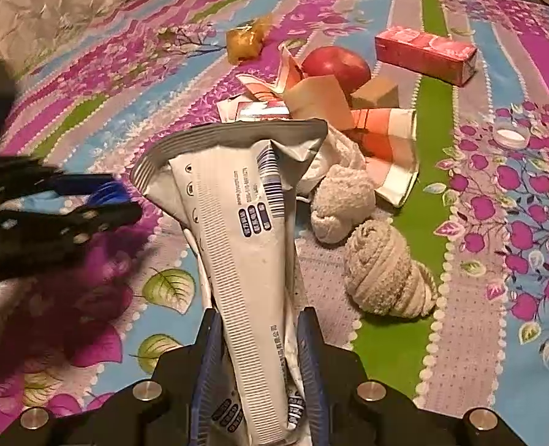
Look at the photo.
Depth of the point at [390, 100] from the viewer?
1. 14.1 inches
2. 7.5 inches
1.
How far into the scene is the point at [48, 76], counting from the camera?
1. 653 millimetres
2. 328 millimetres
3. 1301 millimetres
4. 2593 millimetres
1.
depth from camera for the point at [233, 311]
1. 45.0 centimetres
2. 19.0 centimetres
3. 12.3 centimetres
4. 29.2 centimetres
3.
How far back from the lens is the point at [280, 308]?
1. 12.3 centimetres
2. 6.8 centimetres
1.
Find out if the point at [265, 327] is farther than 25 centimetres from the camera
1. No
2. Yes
1.
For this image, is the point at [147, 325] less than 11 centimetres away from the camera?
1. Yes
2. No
2.
